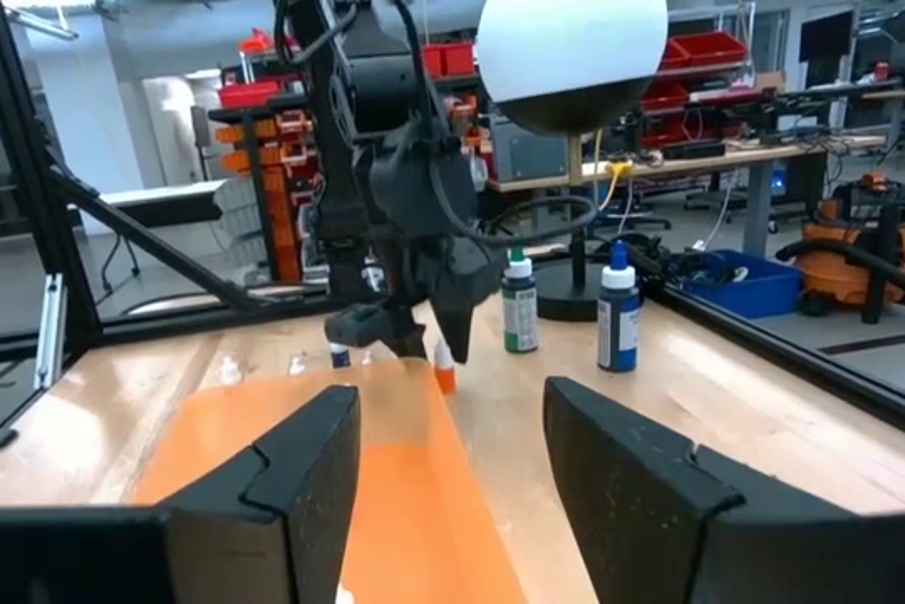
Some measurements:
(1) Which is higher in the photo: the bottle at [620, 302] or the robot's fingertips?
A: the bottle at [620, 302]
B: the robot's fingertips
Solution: A
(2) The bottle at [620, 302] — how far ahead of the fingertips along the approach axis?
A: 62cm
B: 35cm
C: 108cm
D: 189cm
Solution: B
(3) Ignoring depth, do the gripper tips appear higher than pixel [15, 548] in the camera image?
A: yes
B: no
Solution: A
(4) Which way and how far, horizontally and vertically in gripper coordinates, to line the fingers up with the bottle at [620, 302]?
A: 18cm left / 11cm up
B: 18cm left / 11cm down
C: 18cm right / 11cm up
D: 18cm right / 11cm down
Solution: D
